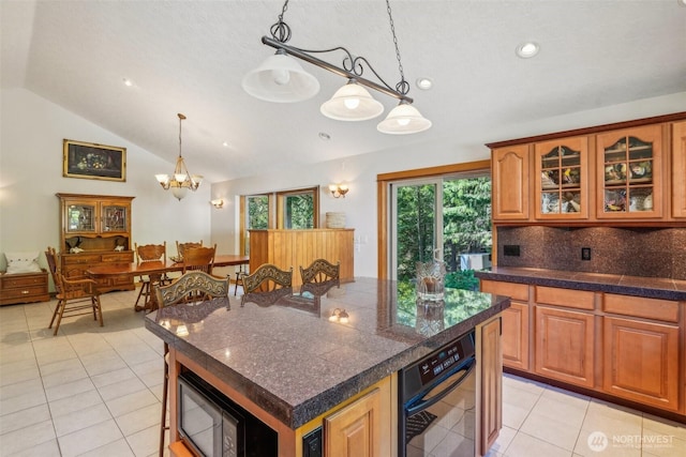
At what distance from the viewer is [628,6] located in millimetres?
2057

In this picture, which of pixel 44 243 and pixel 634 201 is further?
pixel 44 243

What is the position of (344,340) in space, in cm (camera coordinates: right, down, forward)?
(1, 41, 119)

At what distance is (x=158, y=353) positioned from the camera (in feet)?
11.5

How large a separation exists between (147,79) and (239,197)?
3.34m

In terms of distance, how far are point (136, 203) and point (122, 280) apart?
167cm

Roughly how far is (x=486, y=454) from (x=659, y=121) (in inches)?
104

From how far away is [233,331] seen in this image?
1.30m

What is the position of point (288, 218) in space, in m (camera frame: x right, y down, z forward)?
(-1.09, -0.19, 6.54)

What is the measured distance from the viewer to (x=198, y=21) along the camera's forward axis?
3008mm

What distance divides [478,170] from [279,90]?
9.13 feet

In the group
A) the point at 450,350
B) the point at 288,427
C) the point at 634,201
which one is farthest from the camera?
the point at 634,201

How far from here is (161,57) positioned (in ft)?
12.1

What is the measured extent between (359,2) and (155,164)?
6.53 metres

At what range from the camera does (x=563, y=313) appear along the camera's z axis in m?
2.62

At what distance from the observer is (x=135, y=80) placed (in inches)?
173

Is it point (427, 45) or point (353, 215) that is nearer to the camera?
point (427, 45)

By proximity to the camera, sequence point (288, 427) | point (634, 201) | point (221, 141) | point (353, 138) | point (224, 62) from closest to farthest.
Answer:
point (288, 427), point (634, 201), point (224, 62), point (353, 138), point (221, 141)

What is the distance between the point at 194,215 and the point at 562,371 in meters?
7.70

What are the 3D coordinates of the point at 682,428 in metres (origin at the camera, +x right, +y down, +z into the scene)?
(2.29, 1.36, 2.20)

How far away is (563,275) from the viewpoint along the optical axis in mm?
2803

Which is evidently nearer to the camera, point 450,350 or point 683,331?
point 450,350

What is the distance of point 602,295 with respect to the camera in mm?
2447
